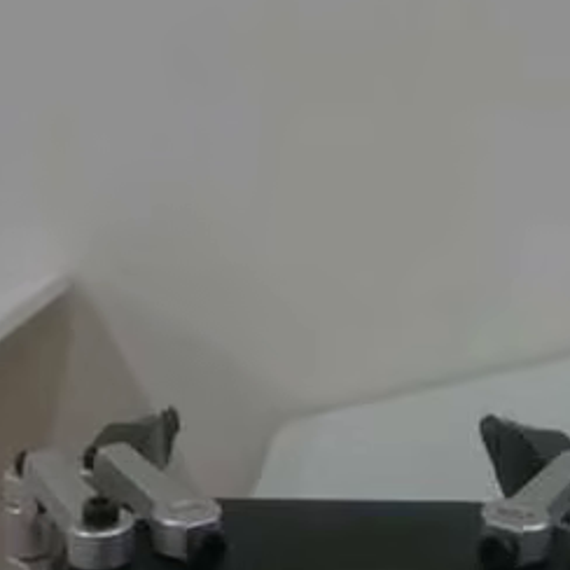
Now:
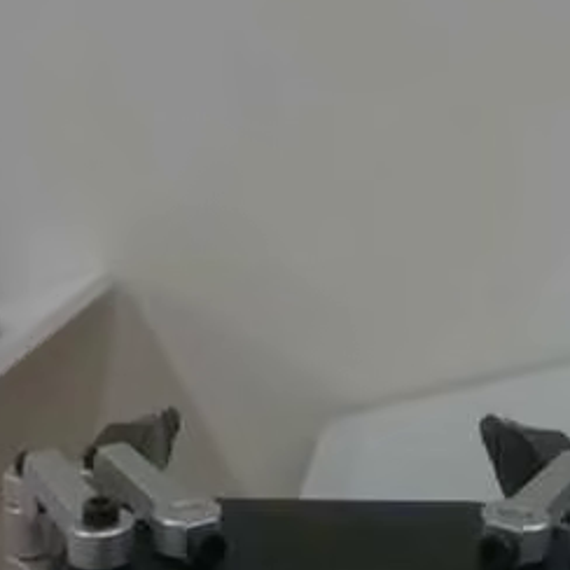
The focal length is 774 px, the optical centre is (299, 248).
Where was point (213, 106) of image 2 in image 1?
[172, 112]
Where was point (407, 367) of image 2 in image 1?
[360, 371]
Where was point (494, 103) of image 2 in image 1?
[445, 115]
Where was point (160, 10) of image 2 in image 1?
[120, 16]
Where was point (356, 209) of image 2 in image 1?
[311, 215]
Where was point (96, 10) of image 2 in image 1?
[57, 14]
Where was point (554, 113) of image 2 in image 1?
[503, 125]
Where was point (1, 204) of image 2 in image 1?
out of view
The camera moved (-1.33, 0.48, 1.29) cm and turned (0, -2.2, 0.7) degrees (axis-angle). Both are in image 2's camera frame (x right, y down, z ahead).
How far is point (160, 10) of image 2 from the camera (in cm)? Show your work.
Match in image 1: (120, 16)
Lens distortion: small
With the camera's turn undone = (120, 16) rotated by (0, 2.2, -0.7) degrees = (148, 20)
Shift in x = 148 - 160 = -12 px
Pixels from centre = 148 - 299 = -151 px
Depth = (focal length * move right - pixels from centre * move ahead) / shift = (774 * (-1.33) - (-151) * 1.29) / (-12) = (-1029.42 - (-194.79)) / (-12) = -834.63 / (-12) = 69.6 cm
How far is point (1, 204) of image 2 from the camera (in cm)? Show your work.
Match in image 1: out of view, so can't triangulate
Depth by eye ≈ 76.7 cm
